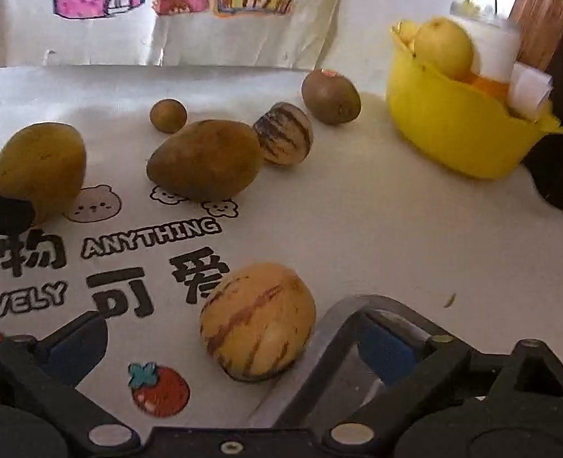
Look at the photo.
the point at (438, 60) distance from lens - 31.7 cm
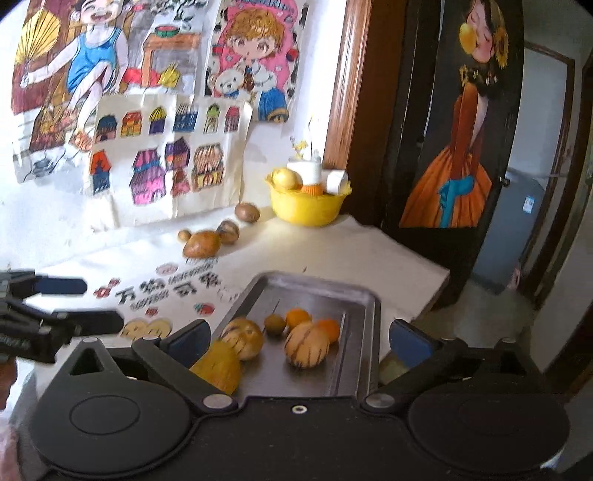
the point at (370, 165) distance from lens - 79.3 cm
